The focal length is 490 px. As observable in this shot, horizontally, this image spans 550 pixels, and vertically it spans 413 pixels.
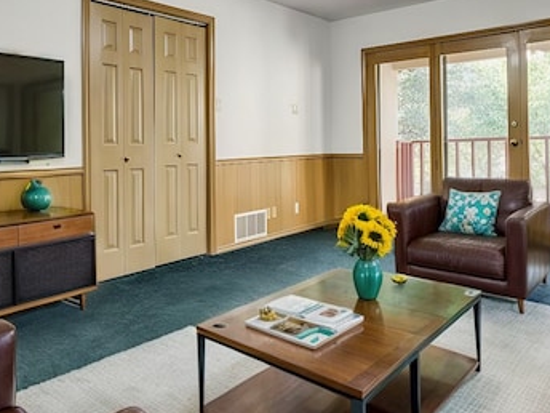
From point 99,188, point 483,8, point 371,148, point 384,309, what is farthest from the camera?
point 371,148

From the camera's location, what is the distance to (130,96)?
159 inches

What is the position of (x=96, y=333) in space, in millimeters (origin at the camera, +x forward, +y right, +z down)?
(3012, -1065, 738)

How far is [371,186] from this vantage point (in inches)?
239

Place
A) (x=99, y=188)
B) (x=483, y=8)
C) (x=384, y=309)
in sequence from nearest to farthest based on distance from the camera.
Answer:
(x=384, y=309) < (x=99, y=188) < (x=483, y=8)

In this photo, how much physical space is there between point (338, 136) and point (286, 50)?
1384 mm

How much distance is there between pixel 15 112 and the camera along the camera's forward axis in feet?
10.6

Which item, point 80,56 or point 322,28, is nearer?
point 80,56

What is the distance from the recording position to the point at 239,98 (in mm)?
5001

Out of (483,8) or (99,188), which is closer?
(99,188)

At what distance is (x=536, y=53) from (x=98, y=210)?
14.5ft

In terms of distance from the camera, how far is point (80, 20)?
358cm

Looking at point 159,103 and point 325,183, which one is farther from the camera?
point 325,183

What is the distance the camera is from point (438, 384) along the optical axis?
89.1 inches

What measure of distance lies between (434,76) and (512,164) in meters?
1.26

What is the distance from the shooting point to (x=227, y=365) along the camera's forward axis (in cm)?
259

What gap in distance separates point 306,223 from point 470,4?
3118 millimetres

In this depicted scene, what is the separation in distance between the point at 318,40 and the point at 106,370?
478cm

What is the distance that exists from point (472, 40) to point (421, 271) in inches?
113

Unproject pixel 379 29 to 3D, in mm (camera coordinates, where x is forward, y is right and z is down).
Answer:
(5740, 1286, -2181)

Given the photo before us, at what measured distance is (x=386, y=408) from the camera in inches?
82.2

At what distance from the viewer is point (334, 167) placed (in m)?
6.39

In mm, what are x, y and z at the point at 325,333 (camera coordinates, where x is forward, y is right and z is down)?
(1920, 190, 468)
